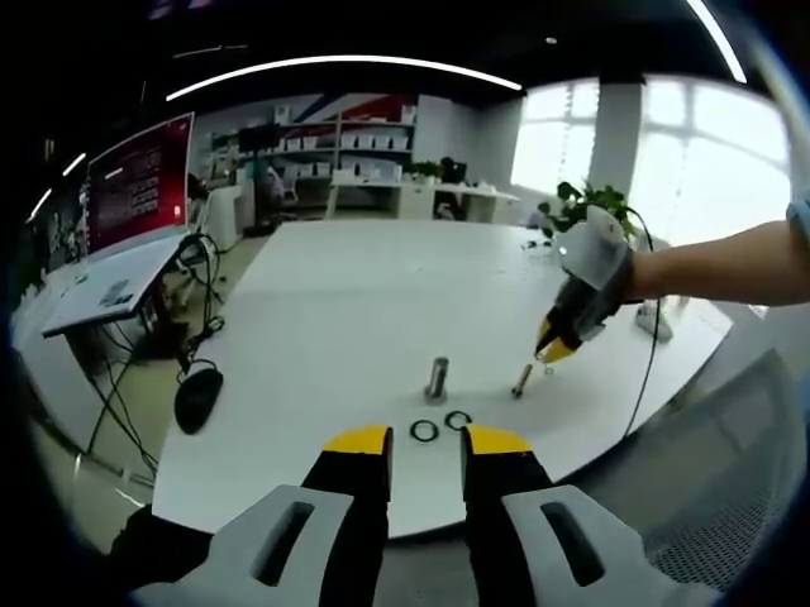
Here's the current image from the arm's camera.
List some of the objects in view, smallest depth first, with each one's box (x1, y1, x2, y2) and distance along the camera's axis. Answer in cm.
1. silver metal cylinder: [424, 357, 449, 405]; 34.6 cm
2. green potted plant: [538, 182, 637, 247]; 91.3 cm
3. green potted plant: [408, 161, 443, 185]; 323.4 cm

